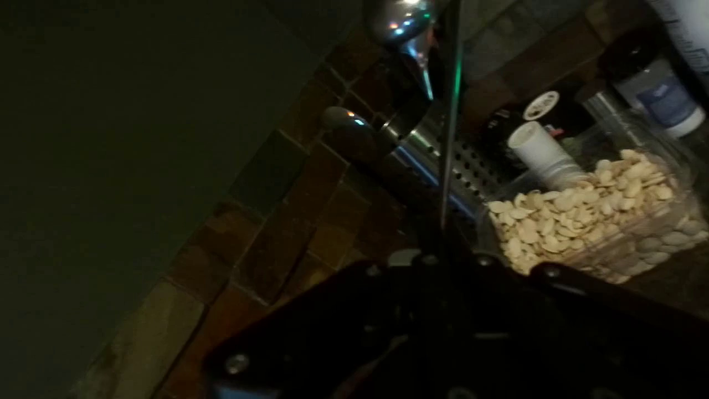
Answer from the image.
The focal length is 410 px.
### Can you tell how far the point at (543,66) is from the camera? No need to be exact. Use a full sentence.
The point at (543,66) appears at a camera distance of 434 millimetres.

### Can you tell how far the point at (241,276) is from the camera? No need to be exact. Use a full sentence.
The point at (241,276) appears at a camera distance of 381 millimetres.

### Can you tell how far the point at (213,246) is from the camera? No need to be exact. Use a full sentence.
The point at (213,246) appears at a camera distance of 377 millimetres.

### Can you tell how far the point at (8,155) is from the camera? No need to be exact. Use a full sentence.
The point at (8,155) appears at a camera distance of 315 millimetres.

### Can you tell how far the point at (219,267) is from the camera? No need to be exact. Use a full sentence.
The point at (219,267) appears at a camera distance of 373 millimetres.

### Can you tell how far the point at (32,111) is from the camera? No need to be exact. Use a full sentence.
The point at (32,111) appears at a camera distance of 335 millimetres.

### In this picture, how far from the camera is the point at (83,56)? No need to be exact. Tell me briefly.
The point at (83,56) is at a depth of 372 millimetres.

